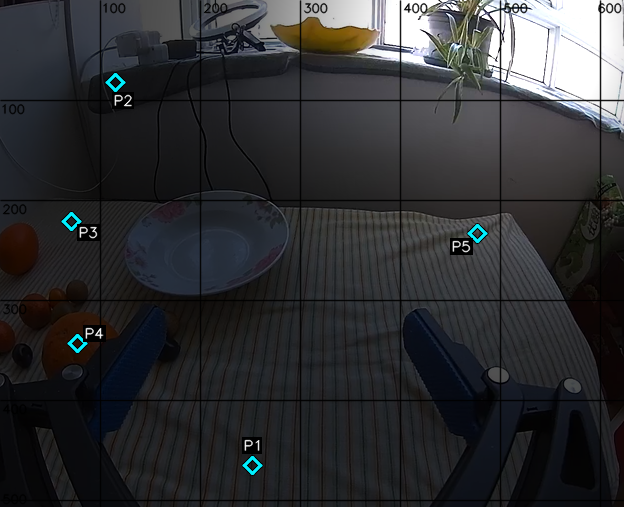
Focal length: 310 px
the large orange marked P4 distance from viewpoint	16 cm
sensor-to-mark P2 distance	42 cm
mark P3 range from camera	36 cm
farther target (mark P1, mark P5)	Mark P5
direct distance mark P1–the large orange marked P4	15 cm
